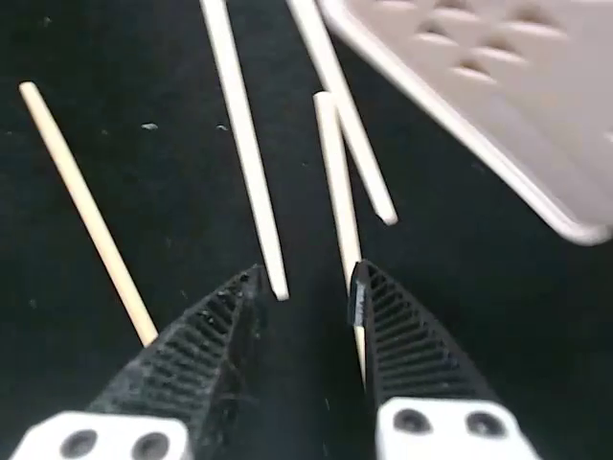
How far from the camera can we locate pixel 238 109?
0.16 m

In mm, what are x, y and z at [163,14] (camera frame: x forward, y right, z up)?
(160, -50, 77)

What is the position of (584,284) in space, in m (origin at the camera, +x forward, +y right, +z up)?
(0.169, 0.110, -0.023)

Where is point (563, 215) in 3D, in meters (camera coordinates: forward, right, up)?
(0.167, 0.100, 0.004)

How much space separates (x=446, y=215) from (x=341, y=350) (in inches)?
2.55

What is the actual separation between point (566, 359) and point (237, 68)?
0.17 metres

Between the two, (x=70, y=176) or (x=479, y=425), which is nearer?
(x=479, y=425)

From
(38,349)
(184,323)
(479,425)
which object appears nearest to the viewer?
(479,425)

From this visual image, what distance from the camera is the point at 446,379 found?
0.09 metres

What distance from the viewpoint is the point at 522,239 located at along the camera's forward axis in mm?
168

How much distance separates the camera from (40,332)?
154 millimetres

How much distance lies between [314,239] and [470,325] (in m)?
0.07

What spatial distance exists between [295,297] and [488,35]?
10.3cm

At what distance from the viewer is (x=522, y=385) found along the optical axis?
16.7 cm

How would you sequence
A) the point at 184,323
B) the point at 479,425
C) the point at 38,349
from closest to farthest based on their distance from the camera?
the point at 479,425
the point at 184,323
the point at 38,349

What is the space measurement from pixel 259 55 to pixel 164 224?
7.2 cm

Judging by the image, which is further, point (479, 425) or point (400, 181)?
point (400, 181)

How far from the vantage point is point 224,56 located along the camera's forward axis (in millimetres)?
161

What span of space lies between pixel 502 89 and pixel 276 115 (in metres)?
0.08

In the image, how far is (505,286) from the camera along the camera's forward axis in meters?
0.17

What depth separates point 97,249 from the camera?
156 mm

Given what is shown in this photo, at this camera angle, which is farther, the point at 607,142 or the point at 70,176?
the point at 70,176

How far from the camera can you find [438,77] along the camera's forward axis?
15.0cm
